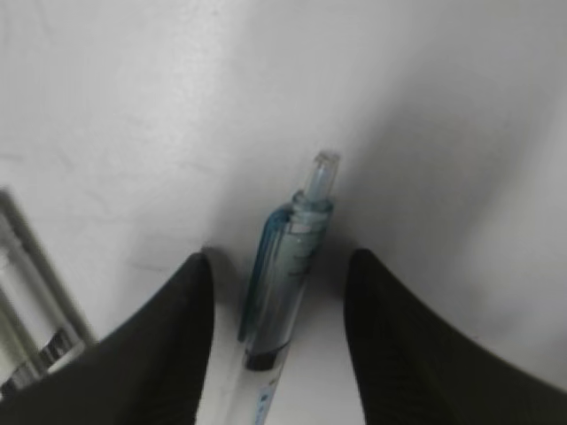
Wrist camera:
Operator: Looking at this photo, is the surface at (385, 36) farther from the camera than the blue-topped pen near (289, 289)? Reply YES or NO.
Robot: NO
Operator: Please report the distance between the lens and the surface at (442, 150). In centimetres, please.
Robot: 10.0 centimetres
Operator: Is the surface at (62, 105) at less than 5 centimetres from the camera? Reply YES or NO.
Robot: NO
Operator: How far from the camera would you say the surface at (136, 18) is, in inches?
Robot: 3.7 inches
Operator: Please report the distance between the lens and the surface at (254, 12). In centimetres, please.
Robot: 9.3 centimetres
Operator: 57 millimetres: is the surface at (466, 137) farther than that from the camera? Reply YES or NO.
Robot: YES
